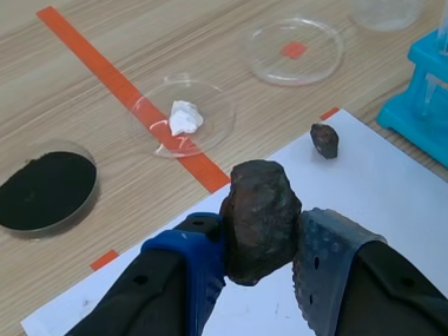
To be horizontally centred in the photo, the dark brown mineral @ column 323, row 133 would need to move left.
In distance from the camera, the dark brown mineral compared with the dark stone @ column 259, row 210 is farther.
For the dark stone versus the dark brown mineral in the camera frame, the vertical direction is down.
